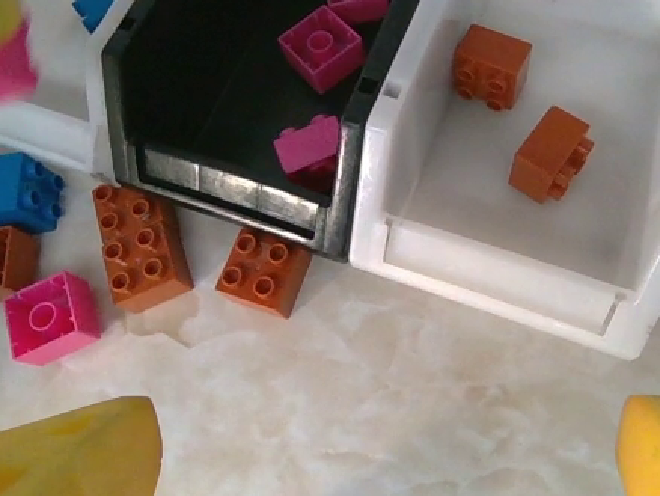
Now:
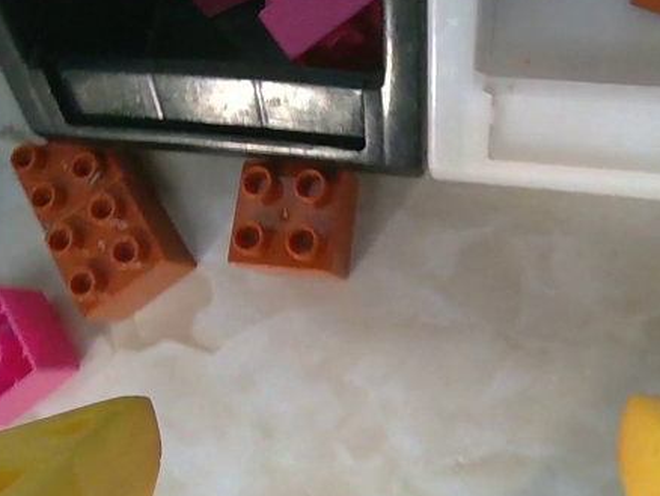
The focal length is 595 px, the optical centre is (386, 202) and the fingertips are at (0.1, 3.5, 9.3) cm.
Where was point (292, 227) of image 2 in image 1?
[260, 276]
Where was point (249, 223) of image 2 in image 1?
[234, 268]
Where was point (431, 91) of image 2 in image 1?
[355, 216]
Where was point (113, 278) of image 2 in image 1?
[140, 283]
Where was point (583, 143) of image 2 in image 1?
[438, 266]
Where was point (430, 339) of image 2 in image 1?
[330, 369]
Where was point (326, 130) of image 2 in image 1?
[293, 222]
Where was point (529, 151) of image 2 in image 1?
[408, 264]
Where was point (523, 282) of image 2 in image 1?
[398, 345]
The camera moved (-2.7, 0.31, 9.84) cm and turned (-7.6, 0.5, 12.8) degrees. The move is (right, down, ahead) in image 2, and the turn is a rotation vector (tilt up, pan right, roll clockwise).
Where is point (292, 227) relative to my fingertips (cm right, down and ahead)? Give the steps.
Match in image 1: (260, 276)
Lens distortion: small
Without the rotation = (260, 276) rotated by (7.6, -0.5, -12.8) degrees = (267, 224)
Shift in x = 267 - 292 = -25 px
Pixels from centre = 267 - 386 = -119 px
Depth = (focal length · move right - pixels from centre · move ahead) / shift = (595 · (-2.7) - (-119) · 9.84) / (-25) = (-1606.5 - (-1170.96)) / (-25) = -435.54 / (-25) = 17.4 cm
Right of the camera = (x - centre x) · depth / focal length = (292 - 386) · 17.4 / 595 = -2.7 cm
Down from the camera = (y - centre y) · depth / focal length = (227 - 202) · 17.4 / 595 = 0.7 cm
Offset = (right, down, depth) - fingertips = (-2.7, 0.7, 17.4) - (0.1, 3.5, 9.3) = (-2.8, -2.8, 8.1) cm
Between the fingers? no
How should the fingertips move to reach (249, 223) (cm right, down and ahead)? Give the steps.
Match in image 1: (234, 268)
Lens distortion: small
Without the rotation = (234, 268) rotated by (7.6, -0.5, -12.8) degrees = (240, 222)
Shift in x = 240 - 249 = -9 px, too small to triangulate
Depth ≈ 16.9 cm
Right of the camera = (x - centre x) · depth / focal length = (249 - 386) · 16.9 / 595 = -3.9 cm
Down from the camera = (y - centre y) · depth / focal length = (223 - 202) · 16.9 / 595 = 0.6 cm
Offset = (right, down, depth) - fingertips = (-3.9, 0.6, 16.9) - (0.1, 3.5, 9.3) = (-4.0, -2.9, 7.6) cm
Between the fingers? no
